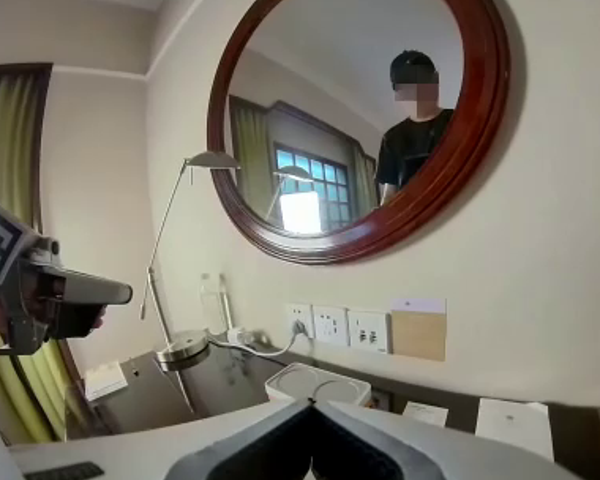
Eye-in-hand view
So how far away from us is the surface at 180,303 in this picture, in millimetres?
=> 1118 millimetres
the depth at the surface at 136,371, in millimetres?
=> 550 millimetres
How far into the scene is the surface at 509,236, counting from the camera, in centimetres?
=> 28.3 centimetres
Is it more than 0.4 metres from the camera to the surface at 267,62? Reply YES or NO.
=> YES
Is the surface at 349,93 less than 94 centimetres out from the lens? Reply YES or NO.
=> YES
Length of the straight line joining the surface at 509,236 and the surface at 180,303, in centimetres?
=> 128.7 centimetres
